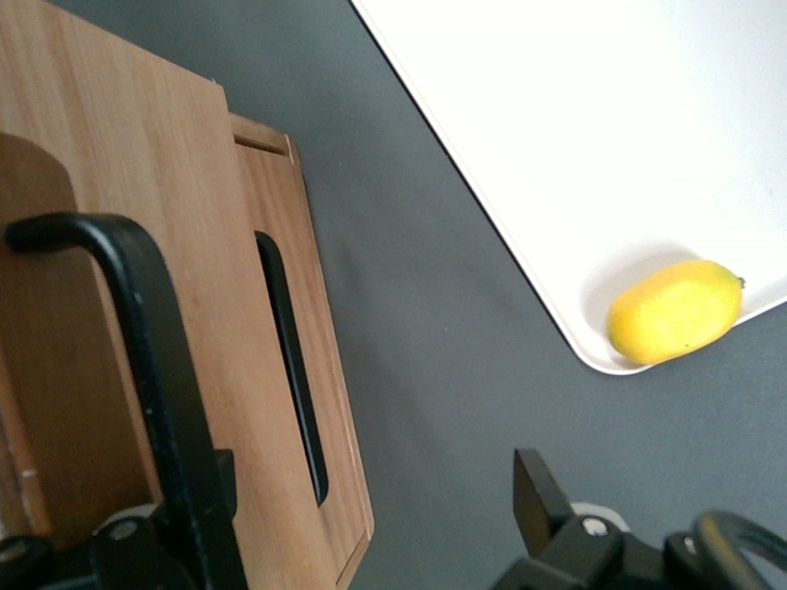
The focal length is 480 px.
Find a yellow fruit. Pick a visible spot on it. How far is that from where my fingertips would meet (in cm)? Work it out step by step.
Where the fingertips would meet: at (369, 458), depth ≈ 15.5 cm
Yellow fruit: at (684, 306), depth ≈ 28.1 cm
Ahead = object depth − fingertip depth = 28.1 − 15.5 = 12.6 cm
Right of the fingertips ≈ 18.0 cm
Down from the fingertips ≈ -4.7 cm
Straight-line distance = √(ahead² + right² + down²) = √(12.6² + 18.0² + (-4.7)²) = 22.5 cm
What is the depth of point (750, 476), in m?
0.329
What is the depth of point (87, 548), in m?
0.095
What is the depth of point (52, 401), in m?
0.116
